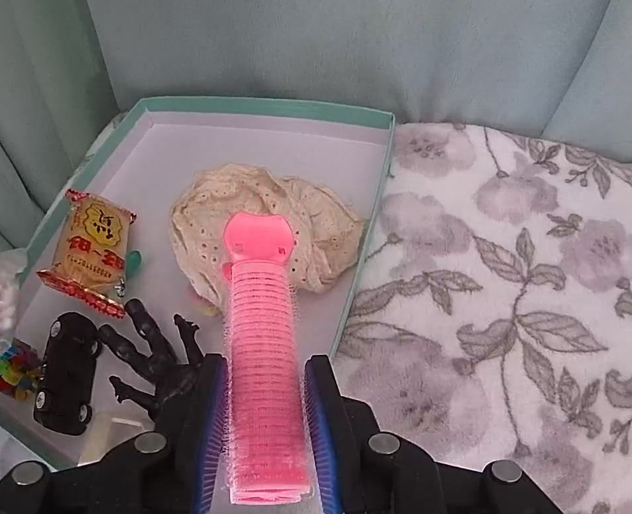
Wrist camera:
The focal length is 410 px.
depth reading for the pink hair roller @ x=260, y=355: 13 centimeters
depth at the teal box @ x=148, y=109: 34 centimeters
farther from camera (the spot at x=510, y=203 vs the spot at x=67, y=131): the spot at x=67, y=131
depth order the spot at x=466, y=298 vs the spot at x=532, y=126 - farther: the spot at x=532, y=126
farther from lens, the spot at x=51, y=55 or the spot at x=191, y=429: the spot at x=51, y=55
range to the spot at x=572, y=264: 23 centimeters
